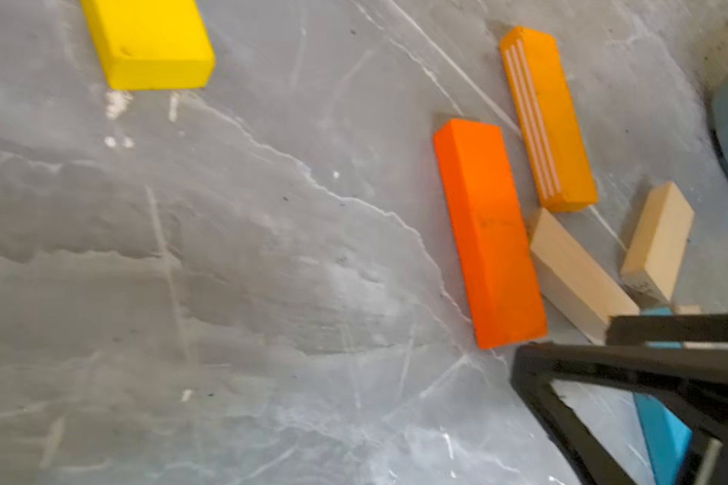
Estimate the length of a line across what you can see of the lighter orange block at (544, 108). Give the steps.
Actual size ≈ 9.0 cm
Endpoints: (523, 27), (572, 211)
Apparent size = sqrt((572 - 523)^2 + (211 - 27)^2) = 190 px
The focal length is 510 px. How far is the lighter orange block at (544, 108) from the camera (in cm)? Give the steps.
Distance = focal length * actual size / apparent size = 510 * 9.0 / 190 = 24.2 cm
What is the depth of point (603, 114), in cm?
30.9
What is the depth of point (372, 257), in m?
0.191
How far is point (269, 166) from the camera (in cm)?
17.5
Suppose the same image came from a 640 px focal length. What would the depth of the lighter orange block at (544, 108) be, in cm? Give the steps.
Distance = focal length * actual size / apparent size = 640 * 9.0 / 190 = 30.3 cm
